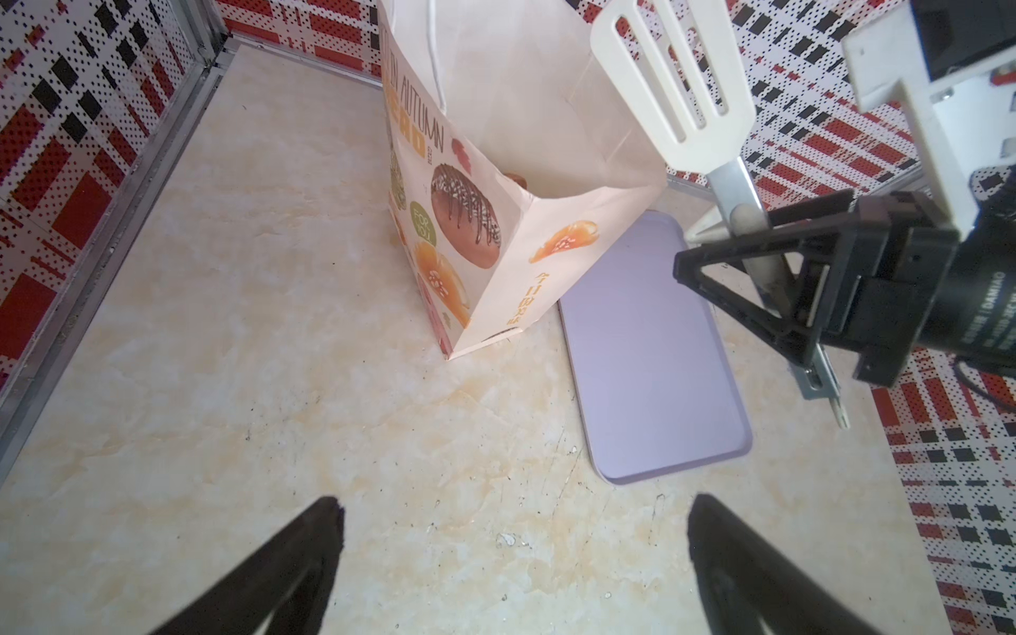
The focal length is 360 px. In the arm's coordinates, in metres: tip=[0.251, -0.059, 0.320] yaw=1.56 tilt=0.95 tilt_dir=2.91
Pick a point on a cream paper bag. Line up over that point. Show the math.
Cream paper bag: pixel (502, 100)
Where the gripper would land: (419, 506)
Gap right in the image ≈ 0.033 m
Gap up in the image ≈ 0.359 m
Image right, in the arm's axes = (cos(yaw), sin(yaw)) = (cos(1.56), sin(1.56)) = (0.011, 1.000)
Image up, in the arm's axes = (-sin(yaw), cos(yaw)) = (-1.000, 0.011)
Move = gap right × image right + gap up × image up = 0.033 × (0.011, 1.000) + 0.359 × (-1.000, 0.011) = (-0.359, 0.037) m
Target = tip + move = (0.251, -0.059) + (-0.359, 0.037) = (-0.108, -0.022) m
Length of the move = √((-0.359)² + 0.037²) = 0.361 m
Lined up to begin with (within 0.02 m)? 0.361 ≥ 0.02, so no
